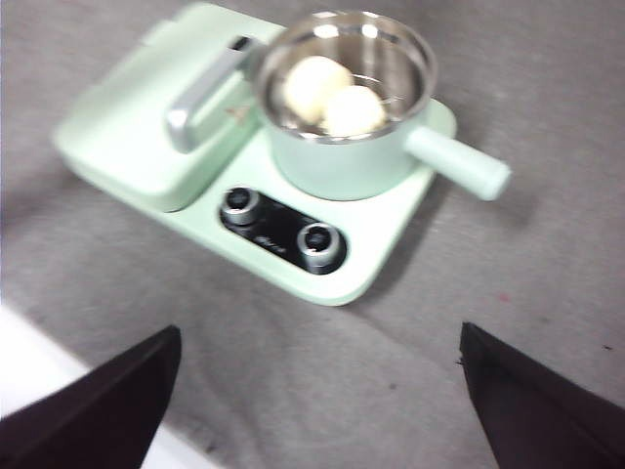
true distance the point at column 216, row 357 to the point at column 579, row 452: 36.2 cm
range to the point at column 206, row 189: 43.1 cm
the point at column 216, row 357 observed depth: 40.0 cm
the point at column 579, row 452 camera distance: 7.4 cm
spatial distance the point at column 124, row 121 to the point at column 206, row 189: 10.7 cm
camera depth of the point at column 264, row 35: 48.7 cm
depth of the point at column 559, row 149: 48.9 cm
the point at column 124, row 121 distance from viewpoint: 43.9 cm
